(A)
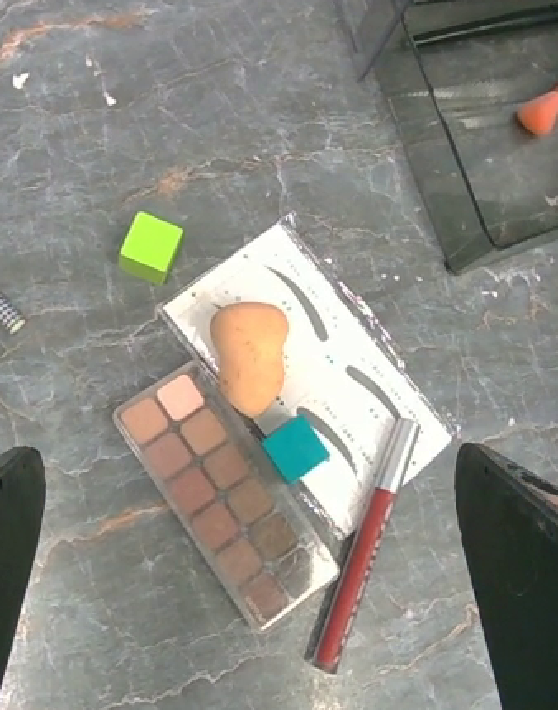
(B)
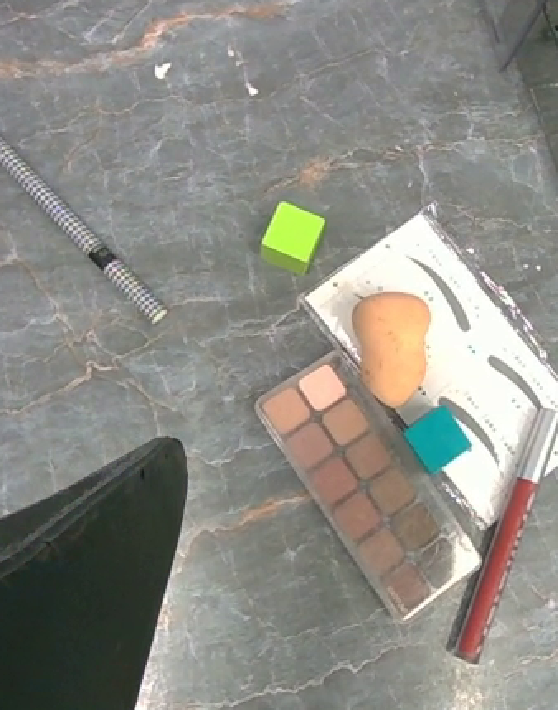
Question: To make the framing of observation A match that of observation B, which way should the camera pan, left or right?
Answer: Left.

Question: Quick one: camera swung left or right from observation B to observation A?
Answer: Right.

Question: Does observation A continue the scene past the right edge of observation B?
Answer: Yes.

